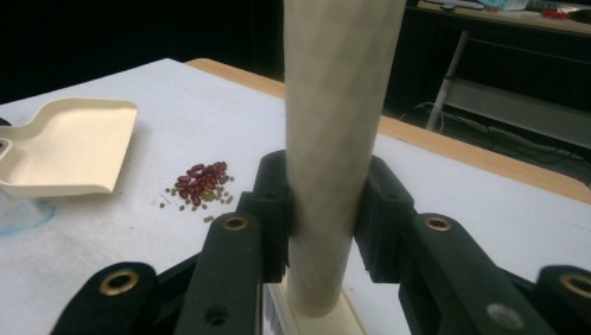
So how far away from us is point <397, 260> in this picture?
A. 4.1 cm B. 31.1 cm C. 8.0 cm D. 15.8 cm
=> C
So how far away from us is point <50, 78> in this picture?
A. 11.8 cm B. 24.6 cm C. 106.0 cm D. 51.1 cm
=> C
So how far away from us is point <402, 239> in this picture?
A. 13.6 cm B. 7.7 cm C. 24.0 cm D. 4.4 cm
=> B
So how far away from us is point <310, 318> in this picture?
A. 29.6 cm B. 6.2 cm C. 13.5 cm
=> C
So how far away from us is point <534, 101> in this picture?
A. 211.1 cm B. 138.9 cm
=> B
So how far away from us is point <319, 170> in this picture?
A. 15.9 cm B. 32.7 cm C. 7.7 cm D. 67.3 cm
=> C
